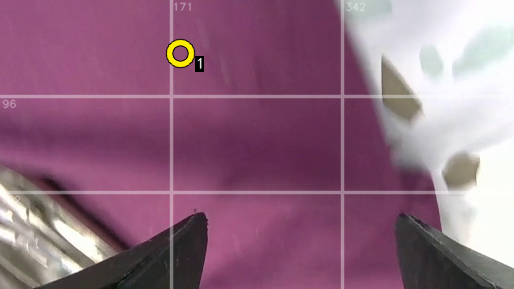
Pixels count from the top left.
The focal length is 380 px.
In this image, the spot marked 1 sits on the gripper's left.
